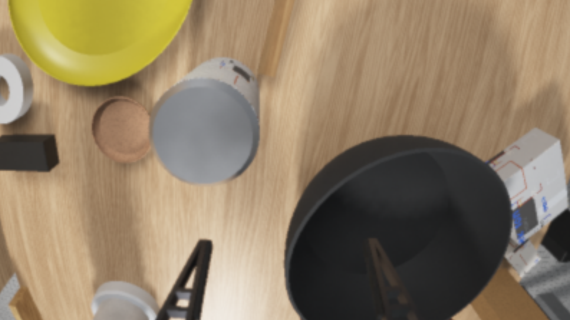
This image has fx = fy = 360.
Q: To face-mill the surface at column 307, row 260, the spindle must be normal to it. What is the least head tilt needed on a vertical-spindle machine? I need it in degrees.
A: 65
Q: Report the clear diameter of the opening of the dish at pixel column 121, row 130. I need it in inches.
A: 2.4
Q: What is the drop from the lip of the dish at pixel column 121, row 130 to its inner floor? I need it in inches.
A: 0.3
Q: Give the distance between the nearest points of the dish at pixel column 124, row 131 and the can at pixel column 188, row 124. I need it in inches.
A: 1.4
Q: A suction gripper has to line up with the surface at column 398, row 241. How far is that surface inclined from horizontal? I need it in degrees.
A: 0
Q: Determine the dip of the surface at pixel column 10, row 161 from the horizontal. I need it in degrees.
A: 0
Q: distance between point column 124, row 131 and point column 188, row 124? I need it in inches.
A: 6.1
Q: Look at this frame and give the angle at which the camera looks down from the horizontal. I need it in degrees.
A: 67
